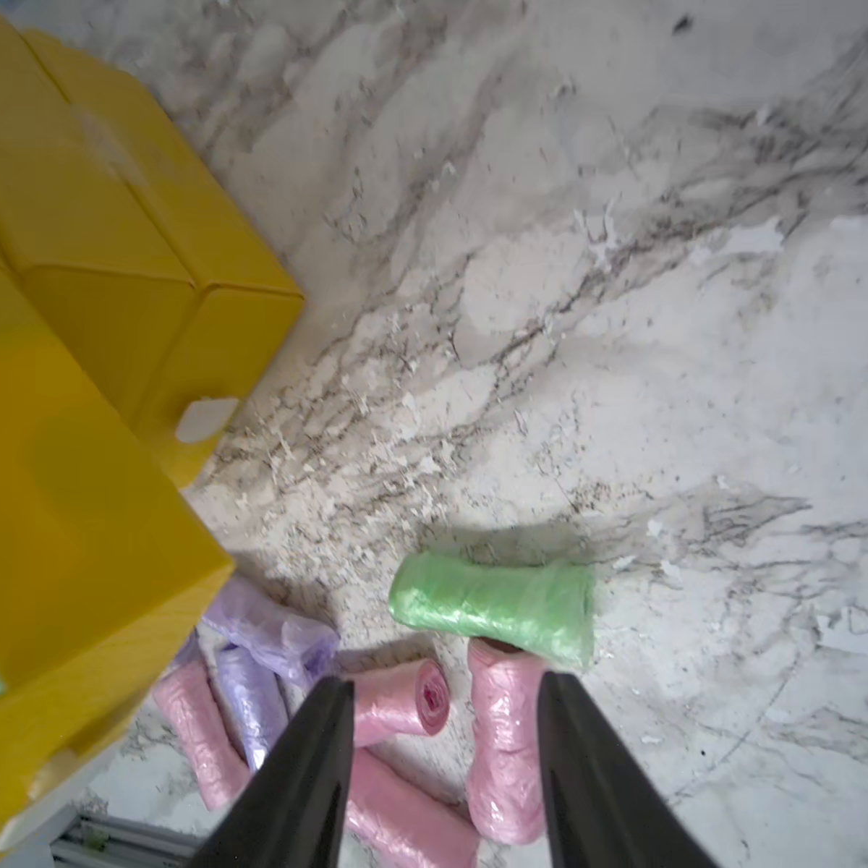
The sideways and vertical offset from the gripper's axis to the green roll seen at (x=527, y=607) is 0.043 metres right and 0.080 metres down.
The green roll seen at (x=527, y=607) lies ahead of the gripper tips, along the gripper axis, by 0.105 metres.
